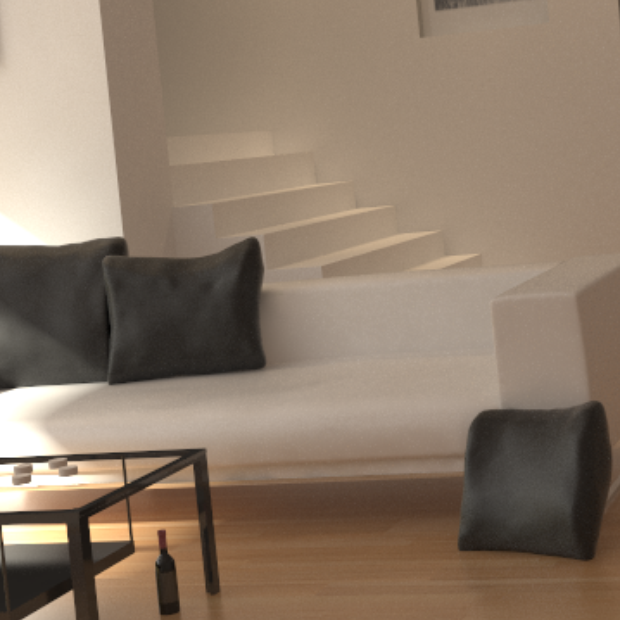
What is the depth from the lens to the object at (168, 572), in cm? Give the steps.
Edge pixels: (161, 530), (169, 614)
Real span across the line of sight: about 24.2 cm
Span in pixels = sqrt((169 - 161)^2 + (614 - 530)^2) = 84 px
Focal length: about 1530 px
Distance = focal length * real span / span in pixels = 1530 * 24.2 / 84 = 440.8 cm
